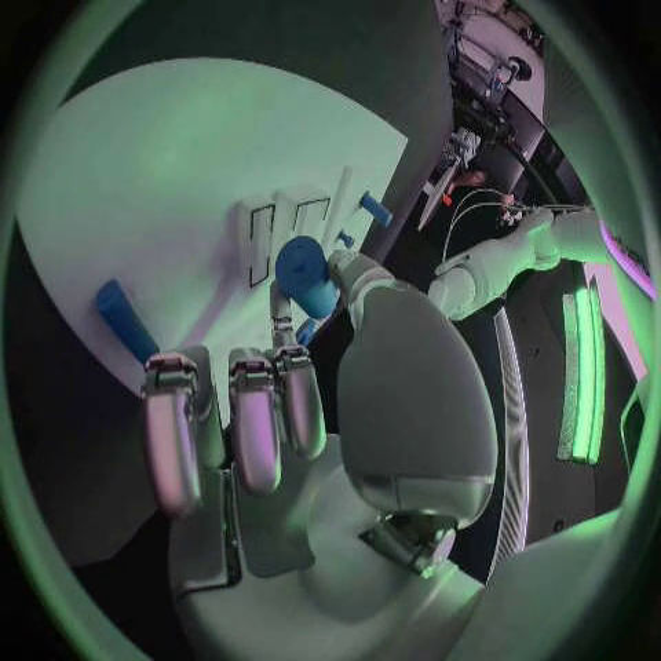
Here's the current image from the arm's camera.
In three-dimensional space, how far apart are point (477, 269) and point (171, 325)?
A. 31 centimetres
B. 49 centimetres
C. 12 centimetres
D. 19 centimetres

B. 49 centimetres

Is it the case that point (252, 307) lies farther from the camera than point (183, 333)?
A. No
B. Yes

B. Yes

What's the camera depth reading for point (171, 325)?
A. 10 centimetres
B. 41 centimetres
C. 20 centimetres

A. 10 centimetres

